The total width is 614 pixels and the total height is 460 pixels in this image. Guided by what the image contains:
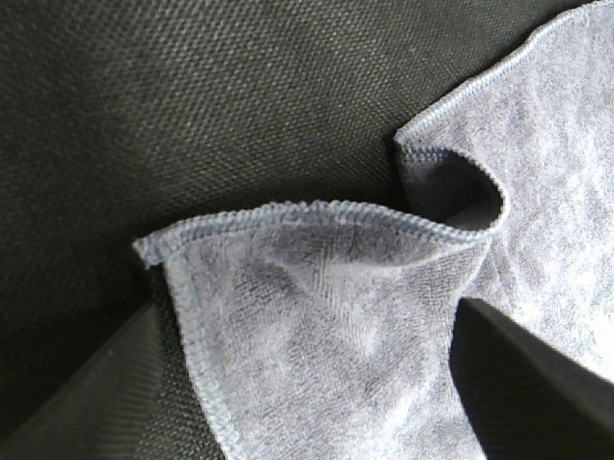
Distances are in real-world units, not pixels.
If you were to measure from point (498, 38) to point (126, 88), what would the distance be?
144 mm

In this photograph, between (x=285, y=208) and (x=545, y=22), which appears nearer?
(x=285, y=208)

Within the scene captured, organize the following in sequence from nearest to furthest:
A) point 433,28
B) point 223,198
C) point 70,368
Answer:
point 70,368, point 223,198, point 433,28

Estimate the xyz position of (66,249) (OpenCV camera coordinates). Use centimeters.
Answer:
(-5.5, 0.4, 11.0)

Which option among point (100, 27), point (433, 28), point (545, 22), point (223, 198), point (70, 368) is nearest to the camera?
point (70, 368)

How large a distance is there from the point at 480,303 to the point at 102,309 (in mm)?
91

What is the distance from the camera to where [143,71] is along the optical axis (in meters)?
0.11

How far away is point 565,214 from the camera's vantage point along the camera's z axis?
0.744 ft

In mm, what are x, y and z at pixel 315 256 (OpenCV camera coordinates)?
(2, 8, 145)

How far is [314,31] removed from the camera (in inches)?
5.41

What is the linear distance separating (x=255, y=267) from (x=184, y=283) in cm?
2.1

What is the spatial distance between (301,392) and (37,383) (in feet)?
0.29

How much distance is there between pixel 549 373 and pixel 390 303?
0.09 m

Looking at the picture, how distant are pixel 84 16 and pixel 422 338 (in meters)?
0.15

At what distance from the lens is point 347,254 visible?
14.9 cm

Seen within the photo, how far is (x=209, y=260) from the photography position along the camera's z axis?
0.13 m

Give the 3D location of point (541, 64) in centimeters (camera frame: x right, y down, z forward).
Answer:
(9.9, -7.1, 20.2)

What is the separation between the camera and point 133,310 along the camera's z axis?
10.9 centimetres

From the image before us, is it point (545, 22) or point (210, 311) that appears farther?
point (545, 22)

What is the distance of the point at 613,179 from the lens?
0.25 metres

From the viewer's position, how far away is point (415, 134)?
16.6cm

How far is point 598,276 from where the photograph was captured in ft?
0.82

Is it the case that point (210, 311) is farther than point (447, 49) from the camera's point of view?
No
